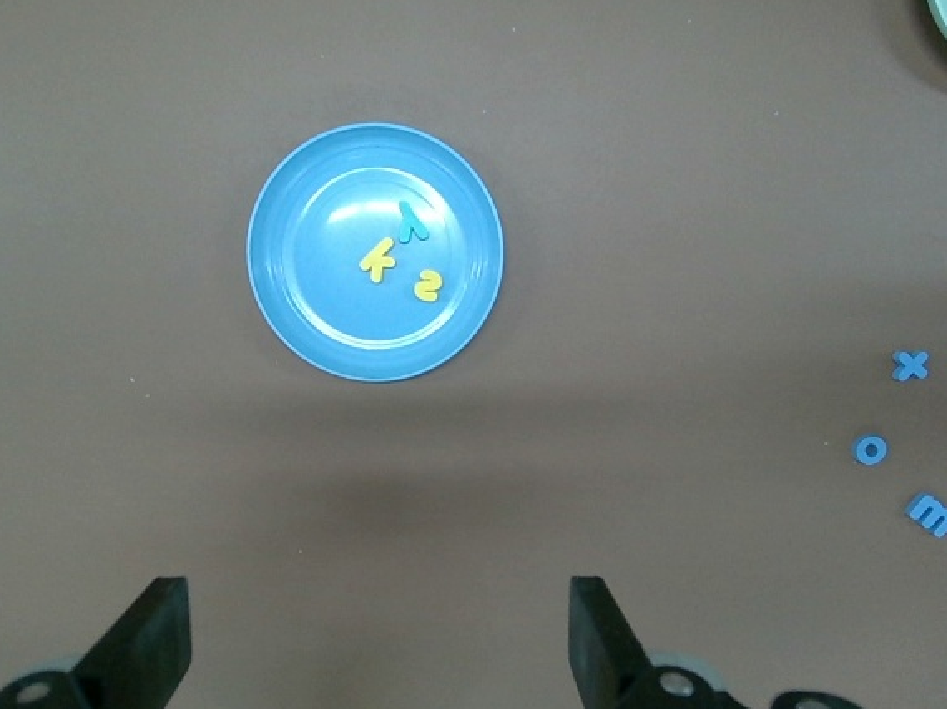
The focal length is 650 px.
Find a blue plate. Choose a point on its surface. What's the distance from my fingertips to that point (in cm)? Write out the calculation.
Where the fingertips would meet: pixel (381, 590), depth: about 16.4 cm
Blue plate: pixel (374, 233), depth: about 51.2 cm
Forward = object depth - fingertip depth = 51.2 - 16.4 = 34.8 cm
Right of the fingertips: about -2.7 cm
Down from the fingertips: about -15.3 cm
Total distance = sqrt(forward^2 + right^2 + down^2) = sqrt(34.8^2 + (-2.7)^2 + (-15.3)^2) = 38.1 cm
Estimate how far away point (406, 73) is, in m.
0.503
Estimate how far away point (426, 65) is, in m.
0.502
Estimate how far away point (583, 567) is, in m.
0.555
